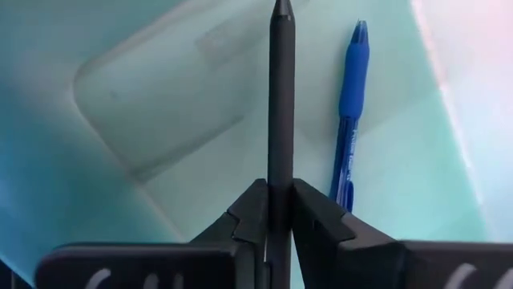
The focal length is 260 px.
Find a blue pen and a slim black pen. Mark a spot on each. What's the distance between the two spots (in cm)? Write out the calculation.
Blue pen: at (357, 55), depth ≈ 12.5 cm
Slim black pen: at (282, 46), depth ≈ 9.6 cm
Gap across the image ≈ 3.9 cm
Depth gap = 12.5 − 9.6 = 2.9 cm
Total distance = √(gap across the image² + depth gap²) = √(3.9² + 2.9²) = 4.9 cm
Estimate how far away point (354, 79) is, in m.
0.128
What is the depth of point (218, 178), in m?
0.140
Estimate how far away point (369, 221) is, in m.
0.160
